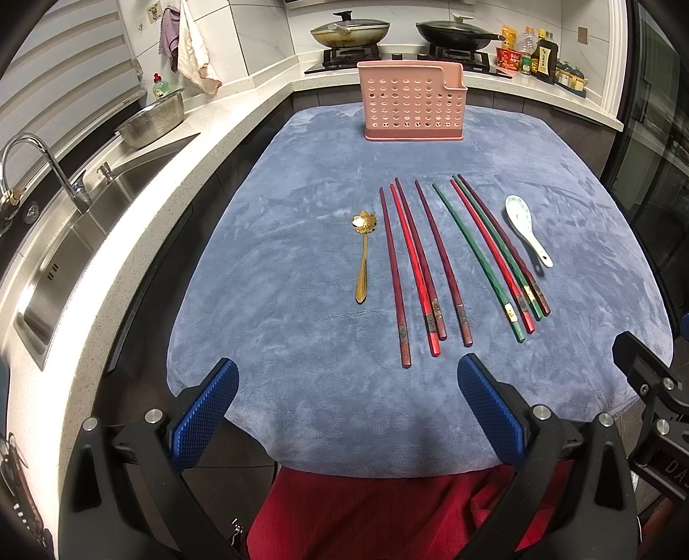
The colander at pixel (156, 123) appears at a camera distance of 548 millimeters.
The camera is separated from the surface at (158, 115) by 538 millimeters.
The straight-line distance between the surface at (508, 297) and the blue-grey cloth at pixel (301, 301) is 211 millimeters.
Taking depth into account, the pink perforated utensil holder at pixel (412, 107) and the colander at pixel (156, 123) are 723 millimeters apart.
Of the gold spoon at pixel (363, 253) and the surface at (508, 297), the one sitting further away is the gold spoon at pixel (363, 253).
A straight line from the gold spoon at pixel (363, 253) to the surface at (265, 468) would be 709 millimeters long.
Measured from the camera, the white ceramic spoon at pixel (525, 228) is 270 millimeters away.
